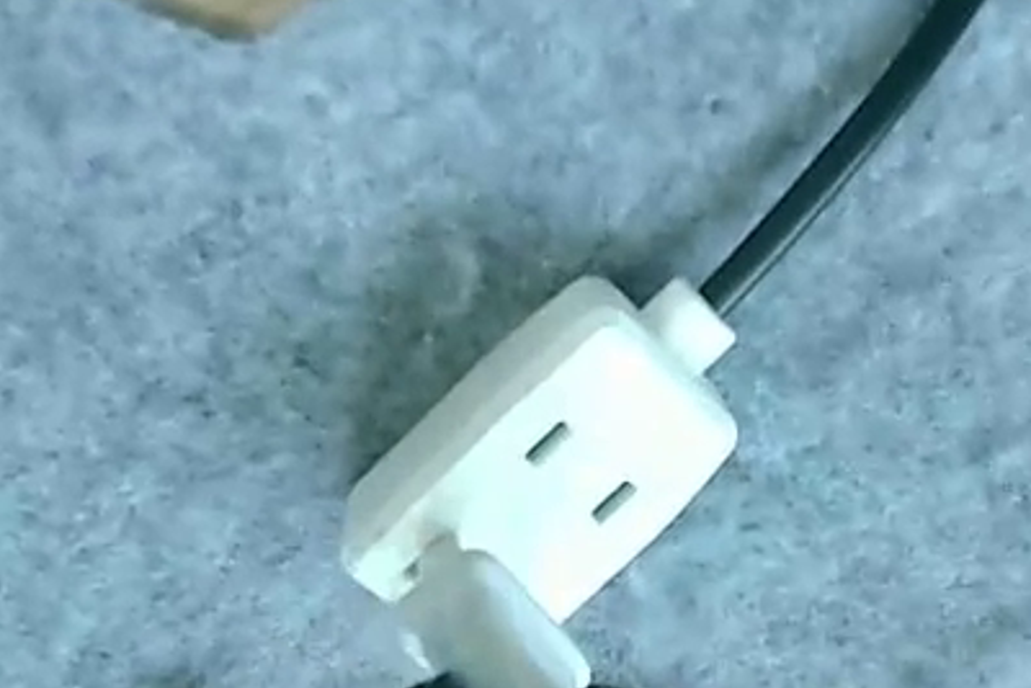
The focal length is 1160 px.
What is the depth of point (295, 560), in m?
0.149
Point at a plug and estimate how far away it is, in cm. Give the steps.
Pixel: (586, 429)
Edge pixels: (467, 375), (638, 550)
Size in the image = √((638 - 467)² + (550 - 375)²) = 245 px
Real size ≈ 3.0 cm
Distance from the camera = focal length · real size / size in the image = 1160 · 3.0 / 245 = 14.2 cm
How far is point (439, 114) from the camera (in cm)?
12.5
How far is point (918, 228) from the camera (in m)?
0.131
